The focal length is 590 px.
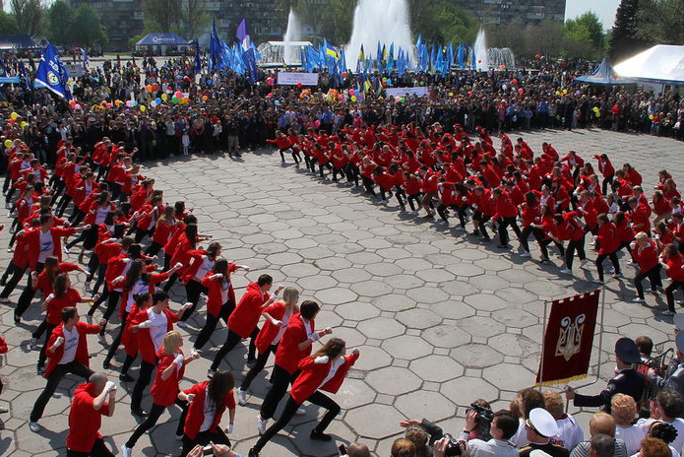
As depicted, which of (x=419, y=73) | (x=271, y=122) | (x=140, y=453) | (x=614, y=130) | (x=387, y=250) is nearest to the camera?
(x=140, y=453)

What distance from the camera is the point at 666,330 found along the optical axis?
885 cm

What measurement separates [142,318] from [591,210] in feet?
28.6

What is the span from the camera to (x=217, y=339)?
834 cm

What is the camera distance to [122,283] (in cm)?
775

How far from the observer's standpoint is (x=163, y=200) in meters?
15.2

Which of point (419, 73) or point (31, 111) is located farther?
point (419, 73)

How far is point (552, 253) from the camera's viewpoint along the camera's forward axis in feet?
39.5

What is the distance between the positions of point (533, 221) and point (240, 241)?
595 centimetres

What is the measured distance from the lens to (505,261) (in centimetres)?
1159

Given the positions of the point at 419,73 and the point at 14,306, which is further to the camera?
the point at 419,73

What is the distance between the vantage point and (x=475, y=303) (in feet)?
31.5

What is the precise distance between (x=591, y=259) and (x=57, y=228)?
9926 millimetres

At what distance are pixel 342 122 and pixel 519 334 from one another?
15.8 m

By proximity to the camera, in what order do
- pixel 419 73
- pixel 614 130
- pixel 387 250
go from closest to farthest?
pixel 387 250 → pixel 614 130 → pixel 419 73

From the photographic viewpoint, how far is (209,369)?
7.54m

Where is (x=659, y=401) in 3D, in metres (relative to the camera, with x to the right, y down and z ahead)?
(2.61, 1.42, 4.79)

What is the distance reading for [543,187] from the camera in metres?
12.9

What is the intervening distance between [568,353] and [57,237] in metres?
7.61

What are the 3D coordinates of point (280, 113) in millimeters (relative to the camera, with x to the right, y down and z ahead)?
(-2355, -4419, 22681)

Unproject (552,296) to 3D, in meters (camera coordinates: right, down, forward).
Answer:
(3.59, 1.17, 9.98)

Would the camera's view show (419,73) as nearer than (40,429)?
No

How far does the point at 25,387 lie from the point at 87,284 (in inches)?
118
